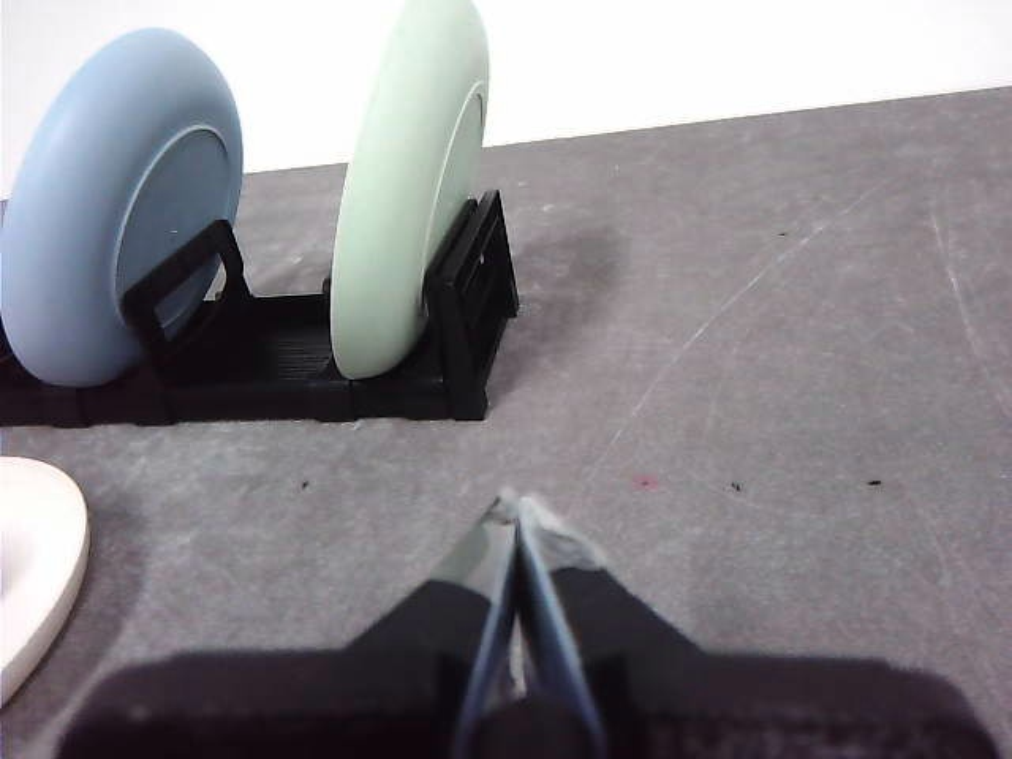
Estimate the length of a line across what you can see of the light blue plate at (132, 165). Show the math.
Actual size ≈ 17.7 cm
Opposite edges: (14, 352), (210, 62)
Size in the image = √((210 − 14)² + (352 − 62)²) = 350 px
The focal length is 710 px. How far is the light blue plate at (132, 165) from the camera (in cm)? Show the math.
Depth = focal length × actual size ÷ size in the image = 710 × 17.7 ÷ 350 = 35.9 cm
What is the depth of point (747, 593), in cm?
25.3
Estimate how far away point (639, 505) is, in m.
0.296
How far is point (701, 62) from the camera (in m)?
0.687
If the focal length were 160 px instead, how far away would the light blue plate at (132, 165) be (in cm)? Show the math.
Depth = focal length × actual size ÷ size in the image = 160 × 17.7 ÷ 350 = 8.1 cm
